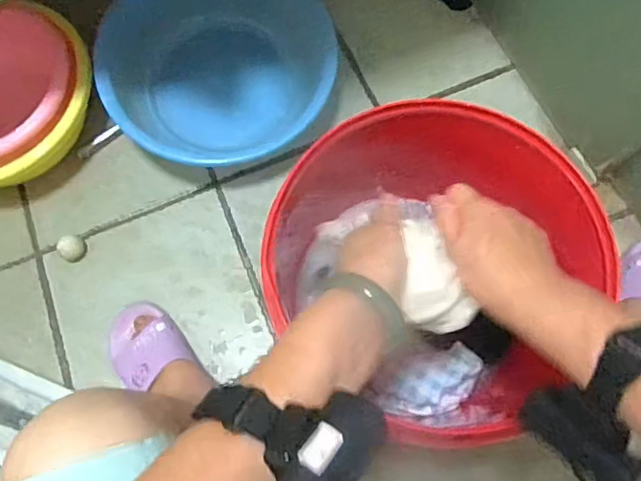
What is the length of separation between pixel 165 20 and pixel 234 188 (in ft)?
1.010

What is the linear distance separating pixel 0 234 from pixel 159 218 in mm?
253

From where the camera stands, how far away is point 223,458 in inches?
11.56

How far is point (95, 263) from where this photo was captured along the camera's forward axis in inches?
33.33

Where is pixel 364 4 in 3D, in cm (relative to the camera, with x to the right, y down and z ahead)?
(7.9, -42.9, 96.7)

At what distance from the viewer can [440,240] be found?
16.37 inches

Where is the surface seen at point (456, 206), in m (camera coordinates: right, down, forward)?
(0.108, -0.028, 0.445)

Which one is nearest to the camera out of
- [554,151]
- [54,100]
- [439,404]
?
[554,151]

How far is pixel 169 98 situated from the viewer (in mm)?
899

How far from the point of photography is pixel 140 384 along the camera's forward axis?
0.722 metres

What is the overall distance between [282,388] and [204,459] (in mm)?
56

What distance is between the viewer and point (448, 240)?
428 mm

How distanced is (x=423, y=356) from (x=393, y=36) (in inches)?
23.46

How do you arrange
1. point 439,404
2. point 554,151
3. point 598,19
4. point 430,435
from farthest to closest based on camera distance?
point 598,19
point 439,404
point 554,151
point 430,435

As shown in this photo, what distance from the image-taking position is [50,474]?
30.7cm

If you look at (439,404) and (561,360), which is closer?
(561,360)

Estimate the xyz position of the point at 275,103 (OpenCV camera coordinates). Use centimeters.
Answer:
(-7.8, -23.8, 93.1)

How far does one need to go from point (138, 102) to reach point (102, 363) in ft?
1.354

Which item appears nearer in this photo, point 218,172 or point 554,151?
point 554,151

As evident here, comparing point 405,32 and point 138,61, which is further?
point 405,32

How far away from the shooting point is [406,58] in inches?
38.22

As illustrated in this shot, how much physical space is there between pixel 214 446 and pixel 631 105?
2.411 feet

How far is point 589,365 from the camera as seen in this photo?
347 mm
